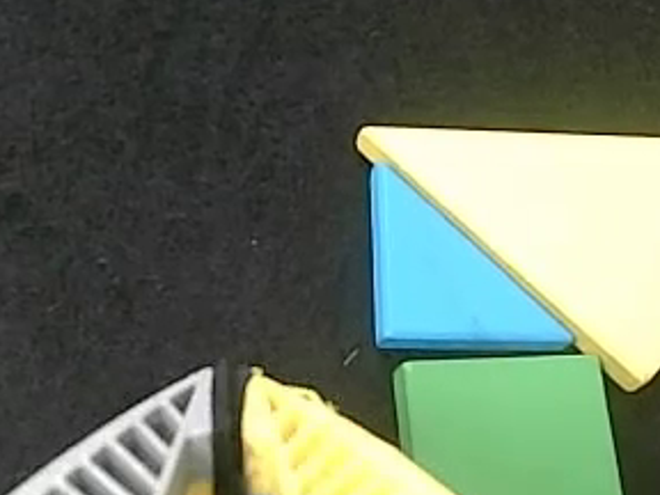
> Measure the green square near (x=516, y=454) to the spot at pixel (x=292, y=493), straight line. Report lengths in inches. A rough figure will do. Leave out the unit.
3
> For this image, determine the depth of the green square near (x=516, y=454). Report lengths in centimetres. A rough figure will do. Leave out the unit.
18
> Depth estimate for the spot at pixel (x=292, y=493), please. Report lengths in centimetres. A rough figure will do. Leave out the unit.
11
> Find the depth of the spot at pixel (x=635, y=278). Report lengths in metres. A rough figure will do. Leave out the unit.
0.19
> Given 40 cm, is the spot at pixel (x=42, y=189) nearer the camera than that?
yes
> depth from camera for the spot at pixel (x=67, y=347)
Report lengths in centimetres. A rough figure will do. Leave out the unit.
18
